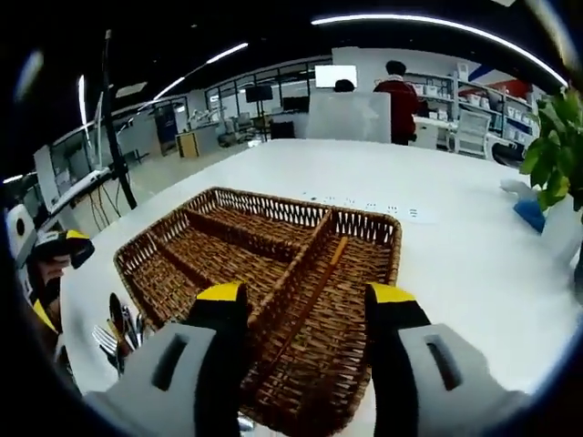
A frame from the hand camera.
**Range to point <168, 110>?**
Maybe 453.4 centimeters.

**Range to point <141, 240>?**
Maybe 23.4 centimeters.

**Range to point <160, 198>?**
Maybe 49.1 centimeters.

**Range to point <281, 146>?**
Maybe 89.9 centimeters.

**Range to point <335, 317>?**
Maybe 16.9 centimeters.

